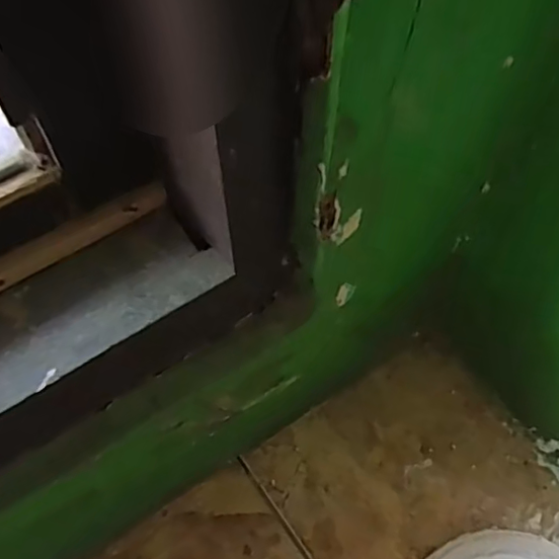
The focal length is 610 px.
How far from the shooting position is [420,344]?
1.904 feet

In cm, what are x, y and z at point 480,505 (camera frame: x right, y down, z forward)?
(16.8, 19.5, 49.7)

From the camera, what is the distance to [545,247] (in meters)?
0.443

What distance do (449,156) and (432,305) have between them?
23.7 centimetres

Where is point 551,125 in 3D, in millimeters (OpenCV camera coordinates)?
(160, -87, 390)

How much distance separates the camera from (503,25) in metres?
0.313

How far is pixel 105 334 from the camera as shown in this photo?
328mm

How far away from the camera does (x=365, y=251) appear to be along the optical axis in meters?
0.390

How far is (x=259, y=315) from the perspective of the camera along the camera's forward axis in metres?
0.402

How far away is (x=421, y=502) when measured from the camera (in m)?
0.498

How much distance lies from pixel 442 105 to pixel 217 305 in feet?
0.539

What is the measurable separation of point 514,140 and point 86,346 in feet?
0.980

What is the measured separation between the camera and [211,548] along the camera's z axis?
0.476 meters

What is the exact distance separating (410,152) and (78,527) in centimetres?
35.3

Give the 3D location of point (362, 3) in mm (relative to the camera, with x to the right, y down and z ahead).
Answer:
(27, -92, 229)

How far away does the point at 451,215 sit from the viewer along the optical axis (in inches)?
18.28
